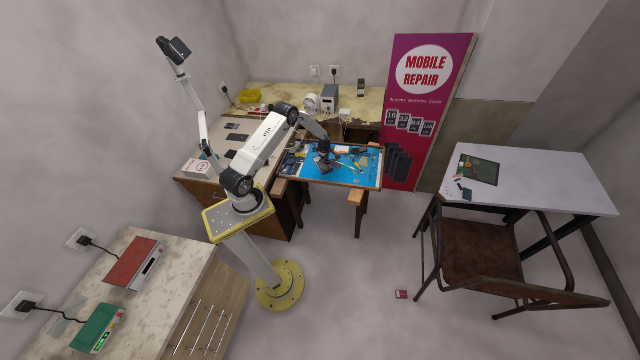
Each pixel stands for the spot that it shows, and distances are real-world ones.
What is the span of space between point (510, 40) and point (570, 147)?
1447 mm

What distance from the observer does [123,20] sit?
105.8 cm

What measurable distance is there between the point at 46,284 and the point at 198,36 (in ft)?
4.878

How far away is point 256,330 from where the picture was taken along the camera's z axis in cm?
154.0

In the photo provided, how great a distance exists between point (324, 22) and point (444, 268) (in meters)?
1.734

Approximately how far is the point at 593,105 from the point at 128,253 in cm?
291.9

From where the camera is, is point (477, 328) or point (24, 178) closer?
point (24, 178)

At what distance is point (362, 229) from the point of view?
1.919m

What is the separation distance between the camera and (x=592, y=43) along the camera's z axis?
4.429 ft

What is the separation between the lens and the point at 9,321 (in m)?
0.831

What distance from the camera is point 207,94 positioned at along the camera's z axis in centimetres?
162.7

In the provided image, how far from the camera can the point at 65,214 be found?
946mm

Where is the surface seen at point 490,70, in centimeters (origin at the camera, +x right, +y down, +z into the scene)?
(88.9, -57.1, 120.3)

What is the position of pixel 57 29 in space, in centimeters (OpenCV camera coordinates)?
(-97.1, -55.7, 85.3)

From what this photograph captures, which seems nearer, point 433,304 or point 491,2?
point 491,2

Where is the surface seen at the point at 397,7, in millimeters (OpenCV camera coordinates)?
(482, -1072, 1433)

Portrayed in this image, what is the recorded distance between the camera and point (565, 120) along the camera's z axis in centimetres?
172.3

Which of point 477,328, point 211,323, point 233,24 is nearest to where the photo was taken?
point 211,323

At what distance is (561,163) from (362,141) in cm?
124.0

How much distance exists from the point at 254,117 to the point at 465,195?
146.0cm

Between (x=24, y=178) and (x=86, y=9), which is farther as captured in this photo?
(x=86, y=9)

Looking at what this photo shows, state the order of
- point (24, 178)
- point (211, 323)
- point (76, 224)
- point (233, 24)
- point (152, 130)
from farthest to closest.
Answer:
point (233, 24)
point (152, 130)
point (211, 323)
point (76, 224)
point (24, 178)

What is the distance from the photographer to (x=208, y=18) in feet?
5.071
